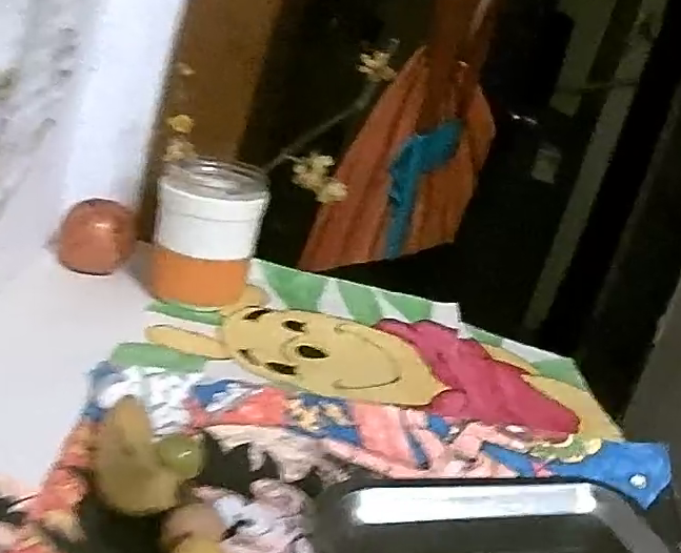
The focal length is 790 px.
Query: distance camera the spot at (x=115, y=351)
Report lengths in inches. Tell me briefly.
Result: Approximately 20.2 in.
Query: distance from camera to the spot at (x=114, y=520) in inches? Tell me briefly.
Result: It's 13.5 in away.
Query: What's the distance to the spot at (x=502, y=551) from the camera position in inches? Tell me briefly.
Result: Looks like 15.3 in.
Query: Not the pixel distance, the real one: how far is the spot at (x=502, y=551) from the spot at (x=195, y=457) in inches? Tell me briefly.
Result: Best guess: 6.7 in.
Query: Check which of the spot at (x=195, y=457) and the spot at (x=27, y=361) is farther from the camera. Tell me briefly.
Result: The farther one is the spot at (x=27, y=361).
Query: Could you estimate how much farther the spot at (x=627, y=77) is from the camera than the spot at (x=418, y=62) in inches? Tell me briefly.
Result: Around 52.6 in, I think.
